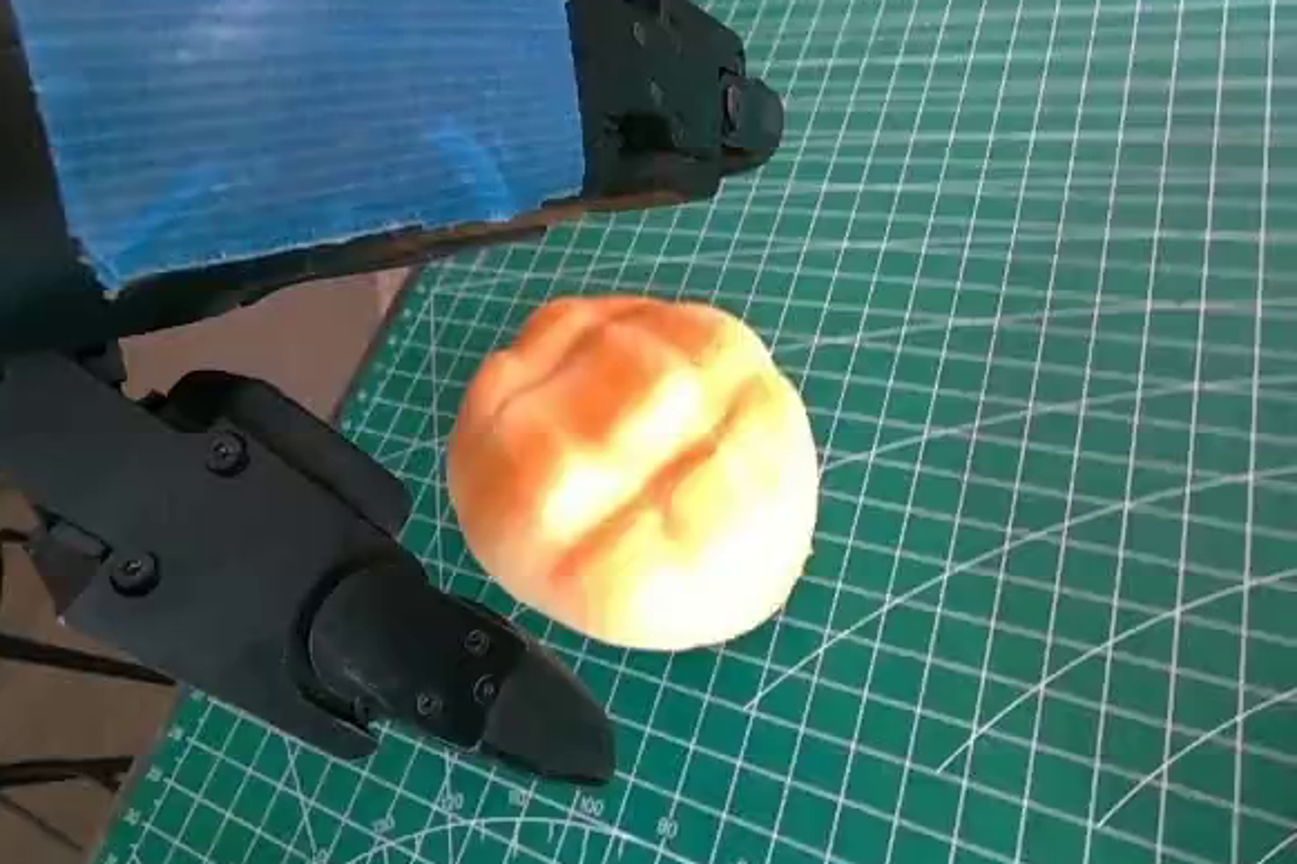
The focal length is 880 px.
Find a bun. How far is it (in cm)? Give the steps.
Location: (639, 474)
Opposite edges: (447, 472), (818, 472)
Size in the image = 818 - 447 = 371 px
Actual size ≈ 7.3 cm
Distance = focal length · actual size / size in the image = 880 · 7.3 / 371 = 17.3 cm
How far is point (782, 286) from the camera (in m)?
0.22
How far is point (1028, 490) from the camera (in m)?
0.17
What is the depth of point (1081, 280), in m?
0.19
